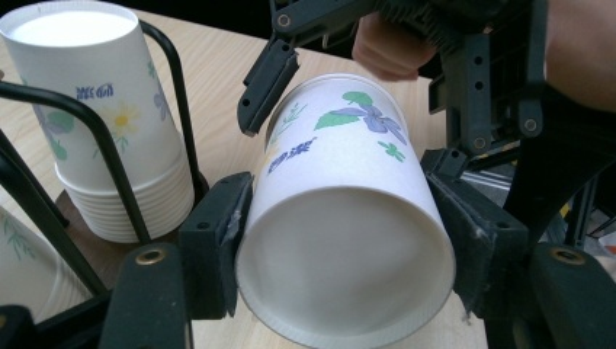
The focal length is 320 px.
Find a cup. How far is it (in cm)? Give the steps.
Location: (345, 268)
Opposite edges: (238, 252), (426, 183)
Size in the image = √((426 - 238)² + (252 - 183)²) = 200 px
Physical size ≈ 4.6 cm
Distance = focal length · physical size / size in the image = 320 · 4.6 / 200 = 7.4 cm
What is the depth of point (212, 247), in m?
0.066
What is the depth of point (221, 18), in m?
0.987
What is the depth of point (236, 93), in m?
0.375
